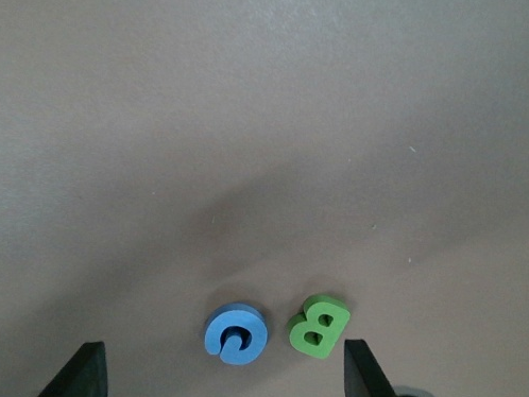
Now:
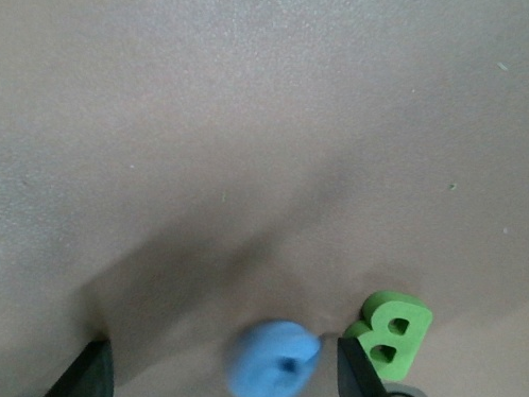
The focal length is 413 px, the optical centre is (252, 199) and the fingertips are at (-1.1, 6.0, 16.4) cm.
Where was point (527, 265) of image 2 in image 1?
[423, 287]
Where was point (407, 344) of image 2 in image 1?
[330, 333]
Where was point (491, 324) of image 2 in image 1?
[392, 327]
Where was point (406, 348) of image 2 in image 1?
[329, 336]
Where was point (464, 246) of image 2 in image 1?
[379, 269]
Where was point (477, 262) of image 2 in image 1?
[387, 281]
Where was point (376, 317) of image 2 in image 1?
[310, 312]
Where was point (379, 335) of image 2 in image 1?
[311, 325]
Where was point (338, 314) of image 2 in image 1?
[284, 306]
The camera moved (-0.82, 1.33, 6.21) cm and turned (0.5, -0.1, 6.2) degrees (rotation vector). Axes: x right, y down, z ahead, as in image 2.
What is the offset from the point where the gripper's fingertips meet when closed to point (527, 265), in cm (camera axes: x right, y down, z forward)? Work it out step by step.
In image 1: (423, 287)
Lens distortion: small
Without the rotation = (423, 287) rotated by (-0.5, 0.1, -6.2) degrees = (433, 272)
Shift in x = 433 - 527 = -94 px
Pixels from centre = 433 - 252 = 181 px
Depth = (focal length × move right - pixels from centre × move ahead) / shift = (413 × (-0.82) - 181 × 6.21) / (-94) = (-338.66 - 1124.01) / (-94) = -1462.67 / (-94) = 15.6 cm
Right of the camera ≈ 10.6 cm
Down from the camera ≈ 2.5 cm
Offset = (right, down, depth) - fingertips = (10.6, 2.5, 15.6) - (-1.1, 6.0, 16.4) = (11.7, -3.5, -0.8) cm
If I closed now, would that point be between the fingertips? no
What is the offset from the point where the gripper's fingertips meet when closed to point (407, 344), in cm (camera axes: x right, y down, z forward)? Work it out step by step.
In image 1: (330, 333)
Lens distortion: small
Without the rotation = (330, 333) rotated by (-0.5, 0.1, -6.2) degrees = (345, 328)
Shift in x = 345 - 407 = -62 px
Pixels from centre = 345 - 252 = 93 px
Depth = (focal length × move right - pixels from centre × move ahead) / shift = (413 × (-0.82) - 93 × 6.21) / (-62) = (-338.66 - 577.53) / (-62) = -916.19 / (-62) = 14.8 cm
Right of the camera = (x - centre x) × depth / focal length = (407 - 252) × 14.8 / 413 = 5.6 cm
Down from the camera = (y - centre y) × depth / focal length = (344 - 199) × 14.8 / 413 = 5.2 cm
Offset = (right, down, depth) - fingertips = (5.6, 5.2, 14.8) - (-1.1, 6.0, 16.4) = (6.7, -0.8, -1.6) cm
If I closed now, would that point be between the fingertips? no
